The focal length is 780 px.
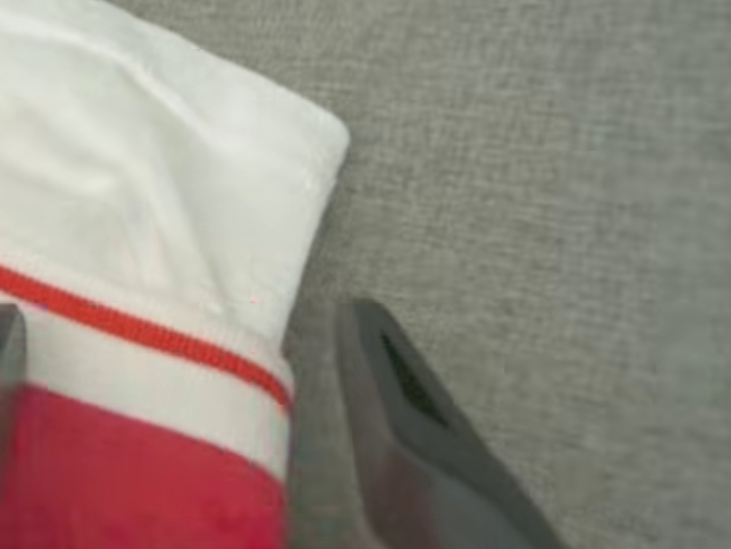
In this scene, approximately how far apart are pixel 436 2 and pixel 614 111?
37 mm

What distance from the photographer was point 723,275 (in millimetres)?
130

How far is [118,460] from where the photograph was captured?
10.5 cm

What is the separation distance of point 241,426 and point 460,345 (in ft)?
0.122

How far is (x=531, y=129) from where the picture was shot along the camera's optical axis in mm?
140

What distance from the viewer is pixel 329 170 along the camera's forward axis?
13.0 cm

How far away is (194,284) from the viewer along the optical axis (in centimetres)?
11.5

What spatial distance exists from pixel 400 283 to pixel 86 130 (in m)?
0.057

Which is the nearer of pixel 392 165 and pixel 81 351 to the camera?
pixel 81 351

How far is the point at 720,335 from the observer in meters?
0.126

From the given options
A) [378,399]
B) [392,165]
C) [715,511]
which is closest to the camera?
[378,399]

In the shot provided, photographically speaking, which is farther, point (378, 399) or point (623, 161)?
point (623, 161)

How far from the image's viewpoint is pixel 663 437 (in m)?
0.122

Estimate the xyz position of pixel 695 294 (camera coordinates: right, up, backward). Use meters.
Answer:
(0.046, -0.003, -0.129)

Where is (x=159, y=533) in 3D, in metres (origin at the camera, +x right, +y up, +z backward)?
(-0.027, -0.035, -0.103)

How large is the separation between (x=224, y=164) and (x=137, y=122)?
16 millimetres

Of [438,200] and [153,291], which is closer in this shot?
[153,291]

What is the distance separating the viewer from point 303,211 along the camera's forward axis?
126mm

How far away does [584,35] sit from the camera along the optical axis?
0.146 meters

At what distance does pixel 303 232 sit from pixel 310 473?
0.121 ft

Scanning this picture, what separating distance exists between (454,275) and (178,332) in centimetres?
4.5

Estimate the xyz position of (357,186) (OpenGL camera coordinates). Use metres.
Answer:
(-0.001, 0.015, -0.138)

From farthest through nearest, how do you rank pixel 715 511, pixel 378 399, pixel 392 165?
pixel 392 165, pixel 715 511, pixel 378 399
